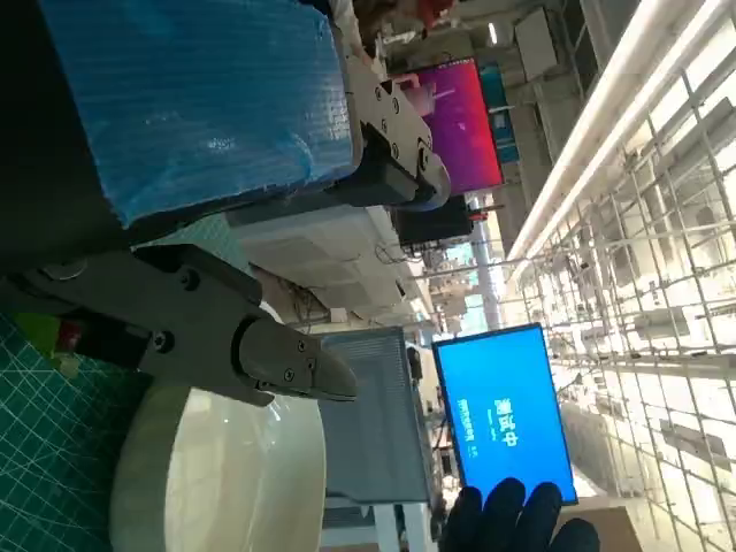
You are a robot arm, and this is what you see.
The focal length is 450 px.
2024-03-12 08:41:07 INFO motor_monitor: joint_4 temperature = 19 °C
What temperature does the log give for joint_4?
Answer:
The log gives 19 °C for joint_4.
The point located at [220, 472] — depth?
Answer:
0.36 m
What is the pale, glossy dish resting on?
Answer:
A green gridded mat
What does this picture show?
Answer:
A view from a gripper's camera shows its dark jaws above a pale bowl-like dish on a green gridded mat, with a black-gloved hand, lit screens and a bright wire grid in the background.
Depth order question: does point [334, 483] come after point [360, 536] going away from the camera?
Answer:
No
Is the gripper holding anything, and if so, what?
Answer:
Nothing that can be seen
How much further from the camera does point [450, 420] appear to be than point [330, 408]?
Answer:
0.27 m
